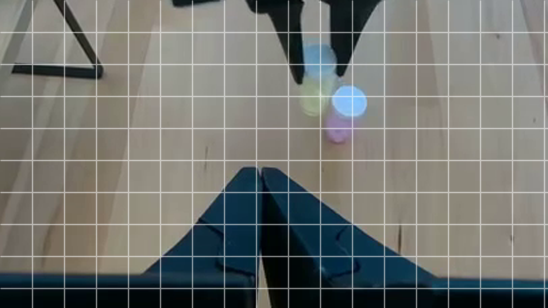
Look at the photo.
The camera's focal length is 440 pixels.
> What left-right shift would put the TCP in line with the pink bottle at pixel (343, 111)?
8.3 cm right.
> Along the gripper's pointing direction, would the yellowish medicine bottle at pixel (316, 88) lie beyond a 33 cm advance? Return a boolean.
False
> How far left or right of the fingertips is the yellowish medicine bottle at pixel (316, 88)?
About 6.0 cm right, I think.
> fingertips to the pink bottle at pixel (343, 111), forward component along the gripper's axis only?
About 21.9 cm along the axis.
